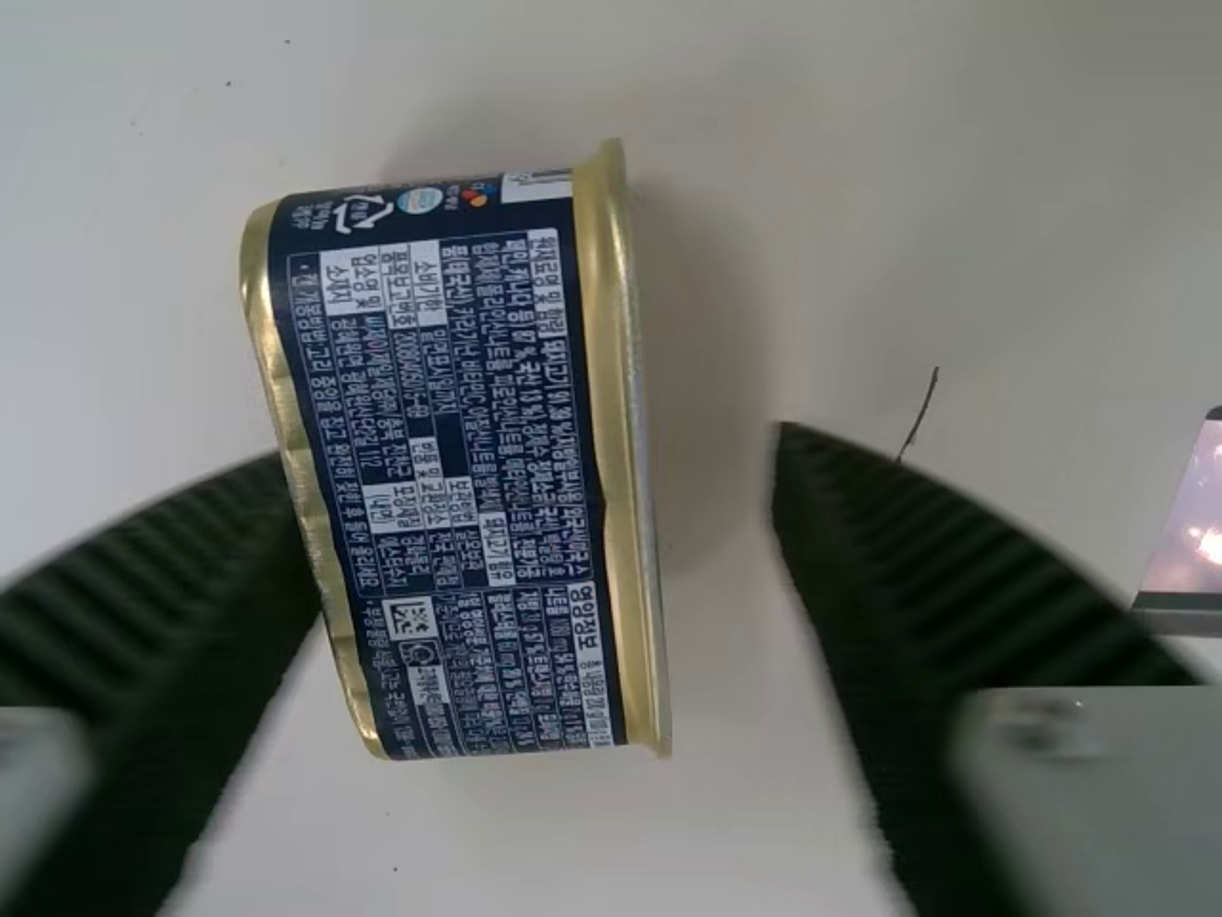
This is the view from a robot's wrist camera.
How wide should I open the fingers to get around the can at pixel (x=447, y=333) in millimetres? Don't use digits.
Forty-nine millimetres.
What's the real length of the can at pixel (x=447, y=333), longest dimension in millimetres? Don't use digits.
Eighty-five millimetres.
